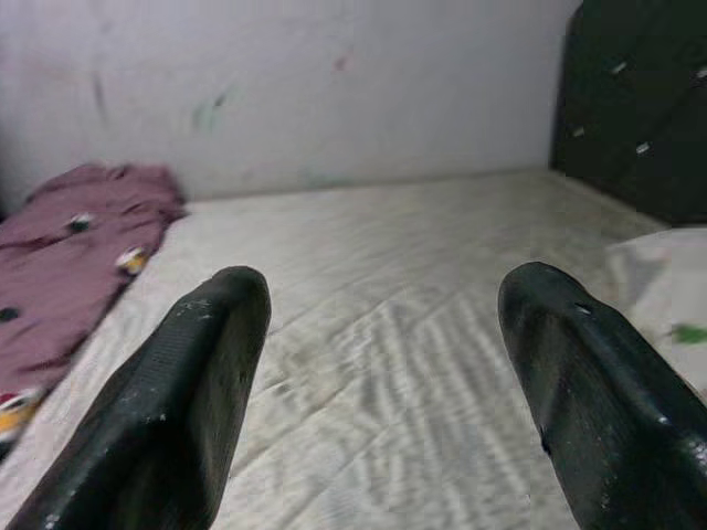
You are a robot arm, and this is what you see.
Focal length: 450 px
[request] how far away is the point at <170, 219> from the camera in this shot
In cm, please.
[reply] 130 centimetres.
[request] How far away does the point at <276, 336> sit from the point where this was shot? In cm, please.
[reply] 78 centimetres.
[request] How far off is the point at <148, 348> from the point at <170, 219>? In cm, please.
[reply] 134 centimetres.
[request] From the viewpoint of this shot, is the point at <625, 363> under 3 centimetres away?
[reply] Nope.
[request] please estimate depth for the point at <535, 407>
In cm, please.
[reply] 9 centimetres.
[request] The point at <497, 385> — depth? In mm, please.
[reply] 638 millimetres.
